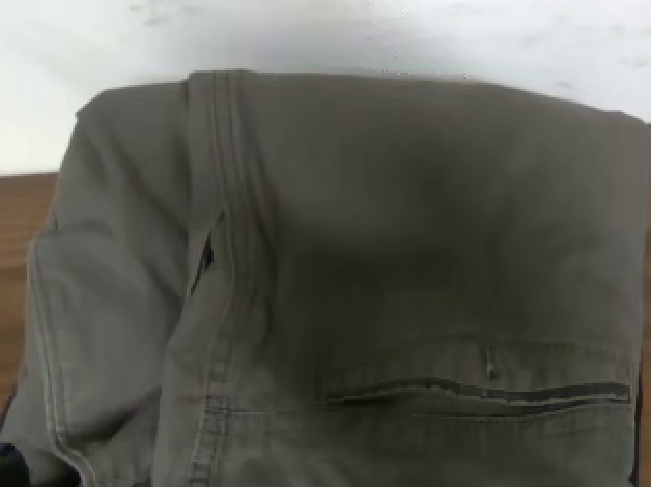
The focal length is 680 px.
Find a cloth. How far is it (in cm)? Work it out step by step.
Position in the image: (318, 423)
Edge pixels: (28, 337), (639, 353)
Apparent size = √((639 − 28)² + (353 − 337)²) = 611 px
Physical size ≈ 25.0 cm
Distance from the camera = focal length × physical size / apparent size = 680 × 25.0 / 611 = 27.8 cm
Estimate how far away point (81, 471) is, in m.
0.250
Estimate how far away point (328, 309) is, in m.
0.302
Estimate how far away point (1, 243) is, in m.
0.465
